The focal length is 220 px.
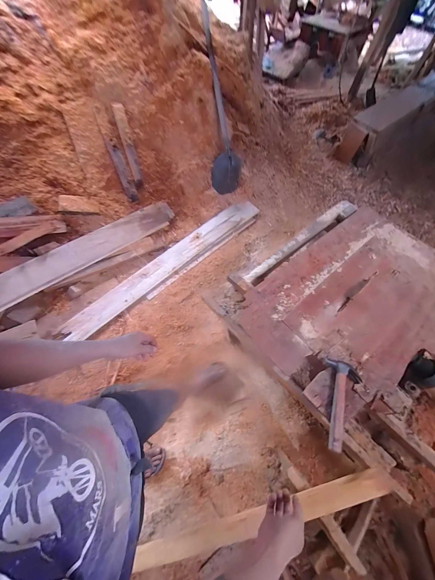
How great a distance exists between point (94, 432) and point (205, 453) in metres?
0.927

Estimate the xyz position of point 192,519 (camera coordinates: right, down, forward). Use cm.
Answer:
(-10.9, 101.5, 96.0)

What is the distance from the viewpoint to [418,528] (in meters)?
0.697

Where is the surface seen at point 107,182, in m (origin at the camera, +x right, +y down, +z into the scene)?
(-0.825, -0.801, 1.623)

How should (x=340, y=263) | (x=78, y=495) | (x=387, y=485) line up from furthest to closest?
(x=340, y=263)
(x=387, y=485)
(x=78, y=495)

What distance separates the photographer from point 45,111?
1.453 metres

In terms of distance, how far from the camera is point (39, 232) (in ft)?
4.804

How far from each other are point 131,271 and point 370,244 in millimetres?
1479

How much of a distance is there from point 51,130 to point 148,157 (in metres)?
0.644

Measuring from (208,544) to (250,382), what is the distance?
60.7 cm

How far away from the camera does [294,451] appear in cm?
91.9

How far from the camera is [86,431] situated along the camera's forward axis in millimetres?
350

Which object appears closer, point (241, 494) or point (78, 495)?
point (78, 495)

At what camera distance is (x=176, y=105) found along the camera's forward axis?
163.6cm

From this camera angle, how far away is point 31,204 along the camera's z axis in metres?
1.479

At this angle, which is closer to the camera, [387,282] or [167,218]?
[387,282]

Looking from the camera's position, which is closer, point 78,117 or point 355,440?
point 355,440

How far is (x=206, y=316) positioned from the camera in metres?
1.425

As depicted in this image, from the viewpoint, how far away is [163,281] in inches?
60.98

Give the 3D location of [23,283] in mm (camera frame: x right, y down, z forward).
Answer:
(-1224, -42, 1366)

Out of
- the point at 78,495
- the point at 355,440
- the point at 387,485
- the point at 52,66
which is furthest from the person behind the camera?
the point at 52,66

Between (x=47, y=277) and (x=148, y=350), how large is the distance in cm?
126.3

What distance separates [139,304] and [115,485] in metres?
1.205
